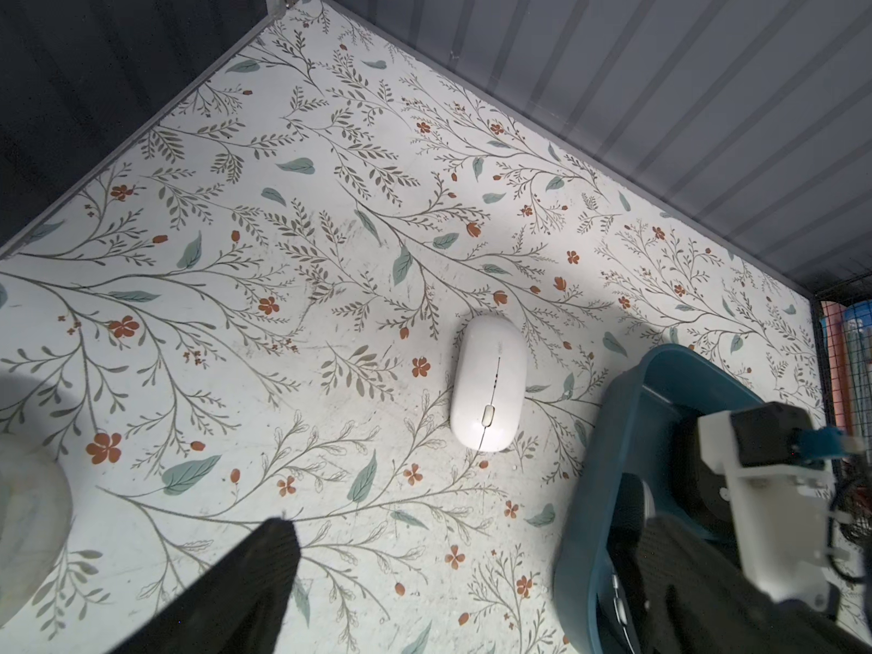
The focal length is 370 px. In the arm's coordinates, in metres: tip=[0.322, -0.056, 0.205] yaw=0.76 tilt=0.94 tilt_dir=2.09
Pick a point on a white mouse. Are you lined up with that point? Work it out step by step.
White mouse: at (491, 357)
Going straight down, the gripper lands at: (381, 518)
Offset right in the image ≈ 0.075 m
Offset up in the image ≈ 0.111 m
Image right, in the arm's axes = (cos(yaw), sin(yaw)) = (cos(0.76), sin(0.76)) = (0.725, 0.689)
Image up, in the arm's axes = (-sin(yaw), cos(yaw)) = (-0.689, 0.725)
Move = offset right × image right + offset up × image up = 0.075 × (0.725, 0.689) + 0.111 × (-0.689, 0.725) = (-0.022, 0.132) m
Goal = tip + move = (0.322, -0.056) + (-0.022, 0.132) = (0.300, 0.076) m
Distance to move = √((-0.022)² + 0.132²) = 0.134 m
Lined up (within 0.02 m)? 0.134 ≥ 0.02, so no
